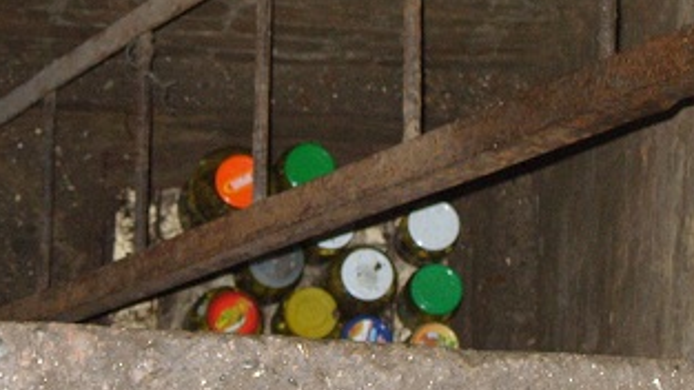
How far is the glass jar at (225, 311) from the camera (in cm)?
326.3
